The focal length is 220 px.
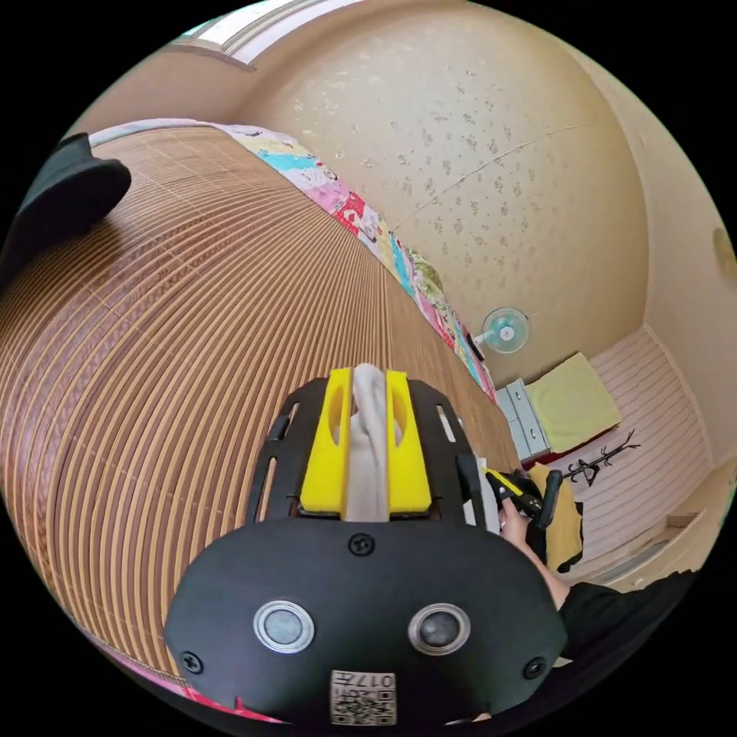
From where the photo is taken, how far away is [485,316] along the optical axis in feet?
6.996

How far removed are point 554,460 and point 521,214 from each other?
3044mm

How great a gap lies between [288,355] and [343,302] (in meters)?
0.250

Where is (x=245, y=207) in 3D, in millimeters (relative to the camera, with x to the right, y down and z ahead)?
(-307, -408, 378)

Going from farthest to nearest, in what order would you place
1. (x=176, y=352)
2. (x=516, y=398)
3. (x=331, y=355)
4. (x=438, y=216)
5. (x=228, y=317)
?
1. (x=516, y=398)
2. (x=438, y=216)
3. (x=331, y=355)
4. (x=228, y=317)
5. (x=176, y=352)

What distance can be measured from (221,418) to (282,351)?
5.50 inches

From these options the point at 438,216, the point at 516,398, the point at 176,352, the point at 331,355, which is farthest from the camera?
the point at 516,398

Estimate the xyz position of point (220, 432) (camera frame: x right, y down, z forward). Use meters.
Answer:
(-0.163, 0.061, 0.197)

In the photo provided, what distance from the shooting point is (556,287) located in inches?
68.86

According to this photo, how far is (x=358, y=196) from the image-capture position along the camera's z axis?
131.7 centimetres

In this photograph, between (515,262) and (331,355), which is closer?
(331,355)

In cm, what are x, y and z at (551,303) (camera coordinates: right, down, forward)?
(207.4, -83.0, 190.7)

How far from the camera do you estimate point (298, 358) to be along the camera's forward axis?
32.8 centimetres

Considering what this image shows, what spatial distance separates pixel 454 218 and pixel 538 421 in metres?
2.628

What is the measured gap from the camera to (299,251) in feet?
1.541

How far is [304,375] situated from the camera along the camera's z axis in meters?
0.323

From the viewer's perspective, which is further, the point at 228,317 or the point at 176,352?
the point at 228,317

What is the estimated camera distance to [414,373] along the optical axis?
2.108 feet

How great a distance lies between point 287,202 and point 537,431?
129.39 inches

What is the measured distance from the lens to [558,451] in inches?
83.18

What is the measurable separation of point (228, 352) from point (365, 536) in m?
0.277

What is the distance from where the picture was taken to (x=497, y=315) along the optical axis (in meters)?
1.827

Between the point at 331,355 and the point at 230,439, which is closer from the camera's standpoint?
the point at 230,439
